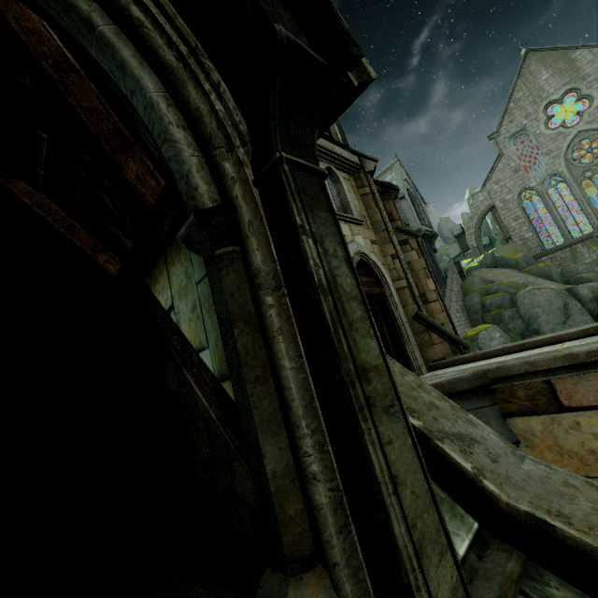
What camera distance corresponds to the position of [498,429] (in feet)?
16.1

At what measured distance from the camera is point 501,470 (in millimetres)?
1513

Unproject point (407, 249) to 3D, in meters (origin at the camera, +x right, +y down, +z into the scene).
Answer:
(4.41, -1.99, 12.11)

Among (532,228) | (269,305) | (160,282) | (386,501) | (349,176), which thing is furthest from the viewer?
(532,228)

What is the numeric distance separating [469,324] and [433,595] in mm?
28384

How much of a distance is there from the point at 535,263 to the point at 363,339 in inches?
1470

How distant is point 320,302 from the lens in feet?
3.71

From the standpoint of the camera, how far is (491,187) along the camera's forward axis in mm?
33438

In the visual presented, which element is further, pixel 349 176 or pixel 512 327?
pixel 512 327

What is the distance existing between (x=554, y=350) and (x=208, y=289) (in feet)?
17.8

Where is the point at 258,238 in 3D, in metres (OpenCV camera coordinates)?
(-0.18, -0.27, 1.33)

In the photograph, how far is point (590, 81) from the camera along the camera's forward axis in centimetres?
2770

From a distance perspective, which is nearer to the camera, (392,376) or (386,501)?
(386,501)

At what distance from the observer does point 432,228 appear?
33281 mm

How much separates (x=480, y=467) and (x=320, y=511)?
957 millimetres

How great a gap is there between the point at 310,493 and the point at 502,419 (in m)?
5.28

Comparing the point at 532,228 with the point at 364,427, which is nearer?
the point at 364,427

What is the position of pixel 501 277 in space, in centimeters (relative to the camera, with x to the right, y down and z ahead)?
(1831, -190, 2706)

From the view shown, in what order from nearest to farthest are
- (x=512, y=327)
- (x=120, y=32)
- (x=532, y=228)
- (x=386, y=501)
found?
(x=386, y=501)
(x=120, y=32)
(x=512, y=327)
(x=532, y=228)

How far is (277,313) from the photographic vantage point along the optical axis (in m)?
1.21

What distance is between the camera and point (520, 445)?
4773 millimetres

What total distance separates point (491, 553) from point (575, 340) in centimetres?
780

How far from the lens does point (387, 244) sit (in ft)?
33.4
